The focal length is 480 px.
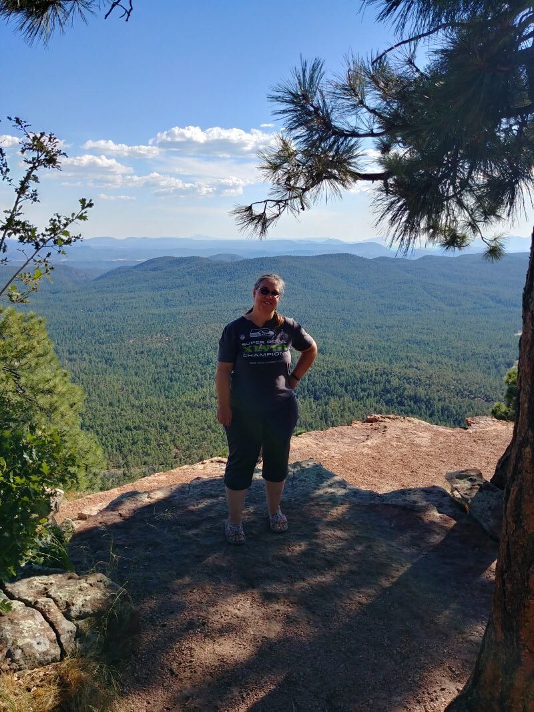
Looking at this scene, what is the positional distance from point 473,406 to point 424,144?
50.8 metres

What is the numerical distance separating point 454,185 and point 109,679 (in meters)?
4.40

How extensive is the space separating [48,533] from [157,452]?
37963mm

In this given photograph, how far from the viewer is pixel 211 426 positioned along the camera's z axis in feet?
159

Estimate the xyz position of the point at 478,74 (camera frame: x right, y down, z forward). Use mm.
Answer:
(1491, -1988, 3412)

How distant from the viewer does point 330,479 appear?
14.1ft

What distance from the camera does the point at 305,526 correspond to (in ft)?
11.0

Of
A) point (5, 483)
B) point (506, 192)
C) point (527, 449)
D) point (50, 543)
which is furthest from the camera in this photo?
point (506, 192)

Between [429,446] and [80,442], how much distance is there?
7.43m

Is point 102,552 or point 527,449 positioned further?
point 102,552

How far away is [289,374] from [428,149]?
7.85ft

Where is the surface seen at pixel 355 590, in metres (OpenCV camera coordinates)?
(0.49, 1.30, 2.68)

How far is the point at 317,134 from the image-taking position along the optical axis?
4.84m

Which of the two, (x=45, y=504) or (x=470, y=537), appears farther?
(x=470, y=537)

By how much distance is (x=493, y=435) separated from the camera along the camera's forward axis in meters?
7.75

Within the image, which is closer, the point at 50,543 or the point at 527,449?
the point at 527,449

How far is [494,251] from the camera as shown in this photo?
596cm

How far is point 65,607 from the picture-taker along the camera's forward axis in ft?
6.96

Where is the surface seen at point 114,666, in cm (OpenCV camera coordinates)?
(-66, 133, 208)

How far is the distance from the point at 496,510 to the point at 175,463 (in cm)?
3447

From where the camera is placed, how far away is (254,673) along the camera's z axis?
6.85 feet

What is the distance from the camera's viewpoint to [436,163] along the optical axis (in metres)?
4.10

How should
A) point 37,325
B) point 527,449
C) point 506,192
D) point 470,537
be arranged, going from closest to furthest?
point 527,449, point 470,537, point 506,192, point 37,325
